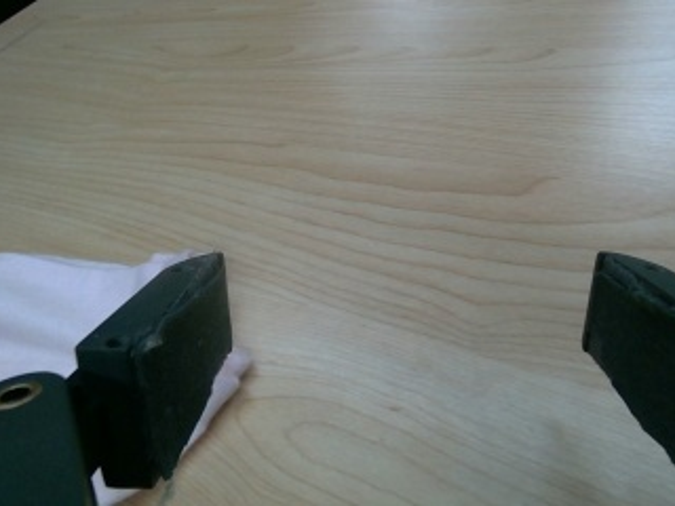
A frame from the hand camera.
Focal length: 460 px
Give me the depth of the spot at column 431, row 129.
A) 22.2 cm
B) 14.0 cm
A
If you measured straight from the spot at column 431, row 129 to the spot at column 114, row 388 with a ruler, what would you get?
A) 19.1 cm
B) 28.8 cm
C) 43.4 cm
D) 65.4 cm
A
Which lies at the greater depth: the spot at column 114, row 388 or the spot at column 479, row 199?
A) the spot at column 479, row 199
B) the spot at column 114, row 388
A
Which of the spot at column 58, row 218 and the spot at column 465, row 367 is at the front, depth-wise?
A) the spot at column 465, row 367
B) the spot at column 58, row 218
A
